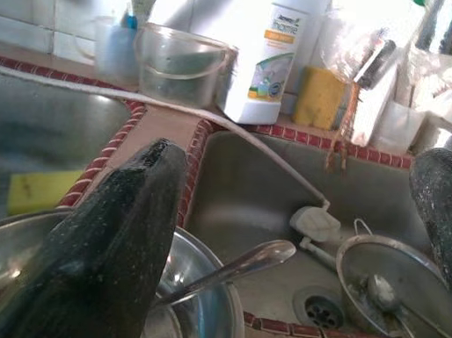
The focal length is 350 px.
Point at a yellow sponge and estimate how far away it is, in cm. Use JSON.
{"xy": [322, 91], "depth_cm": 54.5}
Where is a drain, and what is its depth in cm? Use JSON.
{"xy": [317, 308], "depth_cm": 44.2}
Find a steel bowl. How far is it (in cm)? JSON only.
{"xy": [204, 324], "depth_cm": 16.9}
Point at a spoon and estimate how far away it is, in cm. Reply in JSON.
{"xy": [269, 254], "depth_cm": 18.8}
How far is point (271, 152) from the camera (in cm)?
49.8
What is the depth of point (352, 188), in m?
0.553
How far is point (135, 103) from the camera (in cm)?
45.8
